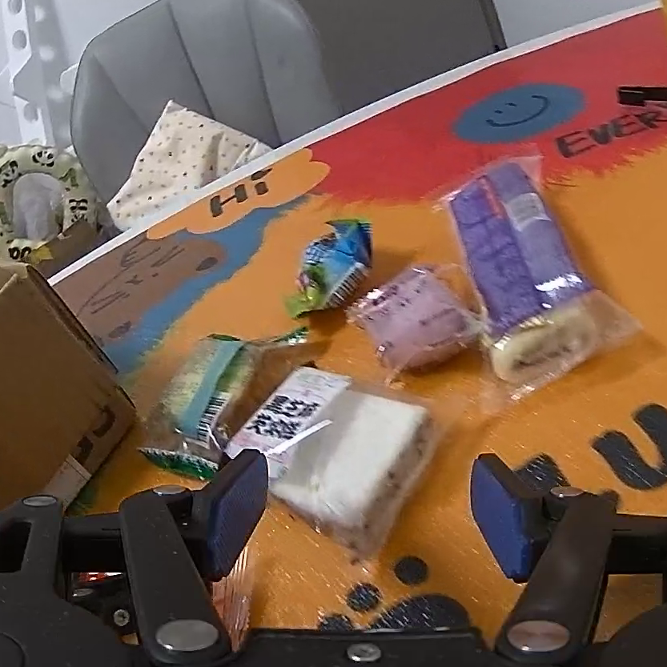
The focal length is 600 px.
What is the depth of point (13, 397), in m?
0.23
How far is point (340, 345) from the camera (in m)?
0.28
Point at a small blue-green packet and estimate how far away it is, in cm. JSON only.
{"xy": [336, 265], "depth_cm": 28.8}
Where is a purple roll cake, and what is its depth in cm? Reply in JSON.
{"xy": [524, 273], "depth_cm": 22.2}
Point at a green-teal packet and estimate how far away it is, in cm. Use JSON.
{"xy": [204, 393], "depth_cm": 25.1}
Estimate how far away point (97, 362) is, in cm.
25.7
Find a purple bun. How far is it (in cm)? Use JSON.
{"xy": [416, 317], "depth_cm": 23.1}
